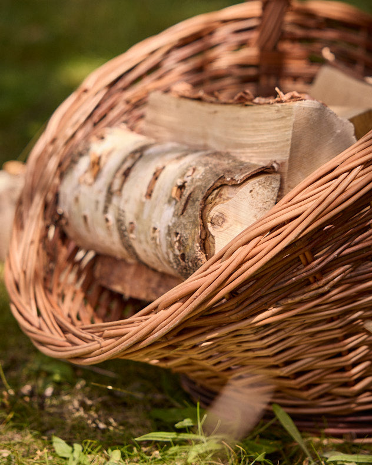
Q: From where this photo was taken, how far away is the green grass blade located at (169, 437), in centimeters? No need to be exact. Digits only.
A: 73
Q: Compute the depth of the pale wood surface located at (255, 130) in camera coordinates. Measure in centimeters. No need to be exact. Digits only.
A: 80
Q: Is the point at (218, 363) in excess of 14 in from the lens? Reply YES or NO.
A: YES
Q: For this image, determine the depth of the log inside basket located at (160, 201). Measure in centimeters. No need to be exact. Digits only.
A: 78
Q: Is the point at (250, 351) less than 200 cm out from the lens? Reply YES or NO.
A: YES
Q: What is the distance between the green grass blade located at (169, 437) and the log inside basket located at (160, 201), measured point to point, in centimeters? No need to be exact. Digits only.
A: 24
